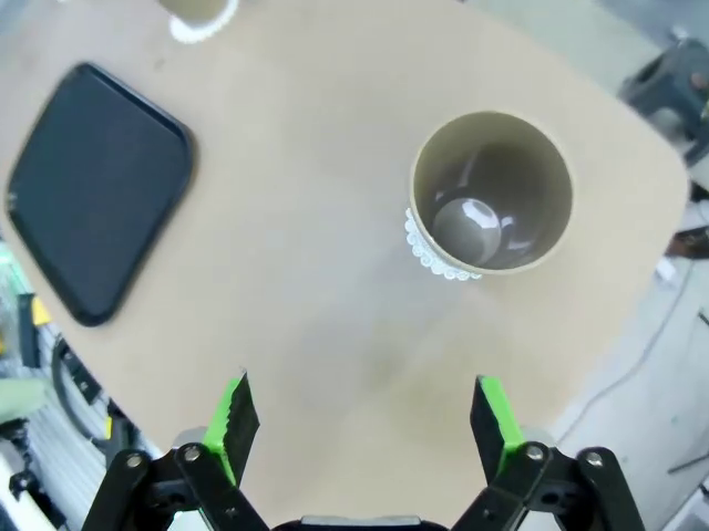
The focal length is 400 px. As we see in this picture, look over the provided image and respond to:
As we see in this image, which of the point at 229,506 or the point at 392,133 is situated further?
the point at 392,133

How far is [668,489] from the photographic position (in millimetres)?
1056

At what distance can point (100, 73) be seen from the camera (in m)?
0.421

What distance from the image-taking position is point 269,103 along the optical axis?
380mm

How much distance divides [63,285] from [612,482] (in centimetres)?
55.7

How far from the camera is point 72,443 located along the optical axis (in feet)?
1.951

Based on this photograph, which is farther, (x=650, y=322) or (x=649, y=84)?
(x=650, y=322)

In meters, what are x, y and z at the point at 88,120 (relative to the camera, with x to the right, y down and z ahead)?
(-0.359, -0.208, 0.427)

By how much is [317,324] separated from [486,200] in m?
0.187

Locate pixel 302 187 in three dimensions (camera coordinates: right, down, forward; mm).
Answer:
(-50, -83, 371)

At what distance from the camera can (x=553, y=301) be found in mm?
329

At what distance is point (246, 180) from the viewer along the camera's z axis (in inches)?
15.01

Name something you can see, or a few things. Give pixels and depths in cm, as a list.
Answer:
- cup (490, 191): 31.6 cm

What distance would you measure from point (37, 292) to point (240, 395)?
0.508 metres

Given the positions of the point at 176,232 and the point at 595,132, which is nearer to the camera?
the point at 595,132

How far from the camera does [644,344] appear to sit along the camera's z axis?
1115mm

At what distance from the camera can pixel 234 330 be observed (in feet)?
1.243

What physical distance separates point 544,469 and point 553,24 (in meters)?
1.626
